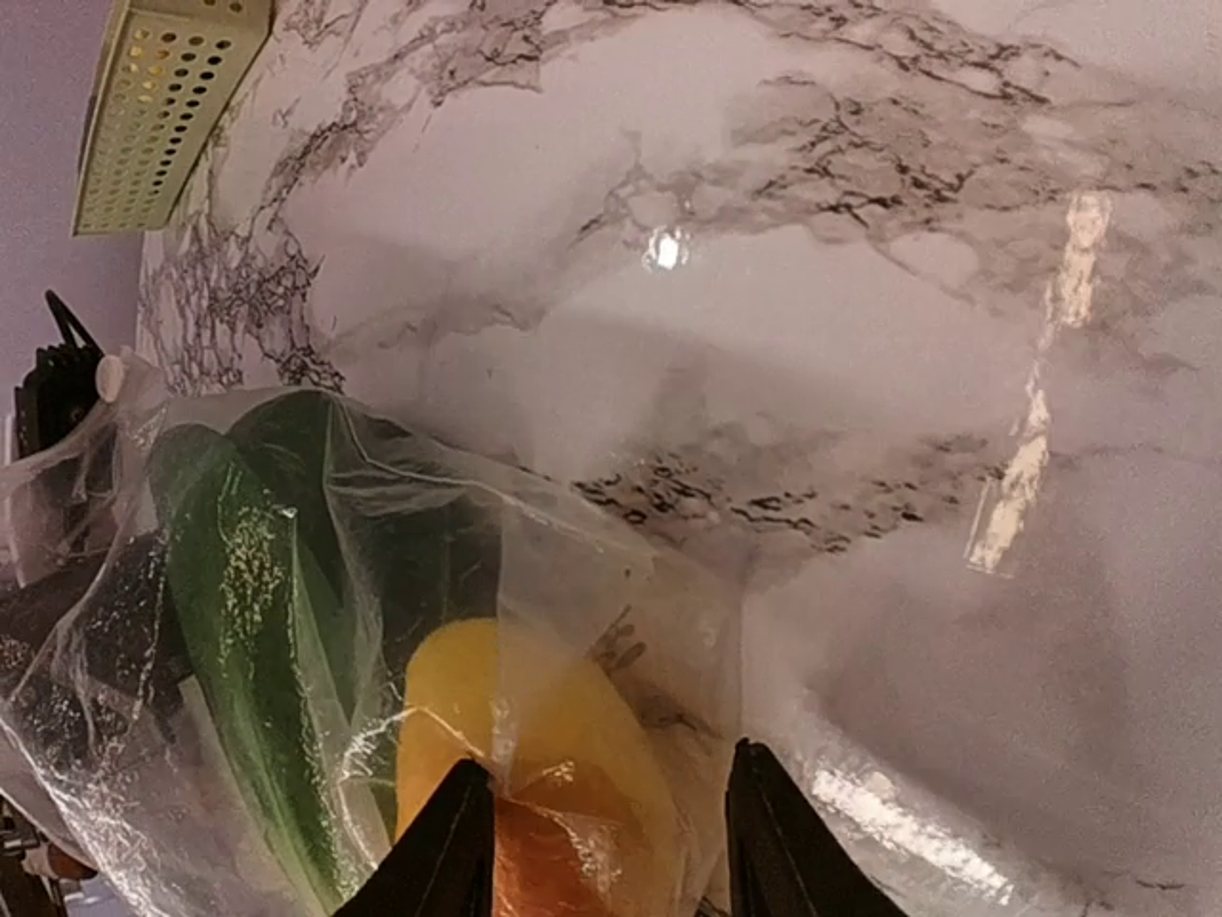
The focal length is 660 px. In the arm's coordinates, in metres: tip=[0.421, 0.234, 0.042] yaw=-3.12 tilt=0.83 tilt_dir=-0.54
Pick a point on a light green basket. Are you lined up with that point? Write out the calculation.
Light green basket: pixel (176, 56)
Spot straight below the gripper: (602, 786)
Error right in the image ≈ -0.280 m
Error up in the image ≈ 0.257 m
Image right, in the arm's axes = (cos(yaw), sin(yaw)) = (cos(-3.12), sin(-3.12)) = (-1.000, -0.022)
Image up, in the arm's axes = (-sin(yaw), cos(yaw)) = (0.022, -1.000)
Move = error right · image right + error up · image up = -0.280 · (-1.000, -0.022) + 0.257 · (0.022, -1.000) = (0.286, -0.251) m
New position = tip + move = (0.421, 0.234) + (0.286, -0.251) = (0.707, -0.017) m
Distance to move = √(0.286² + (-0.251)²) = 0.381 m
Lined up (within 0.02 m)? 0.381 ≥ 0.02, so no
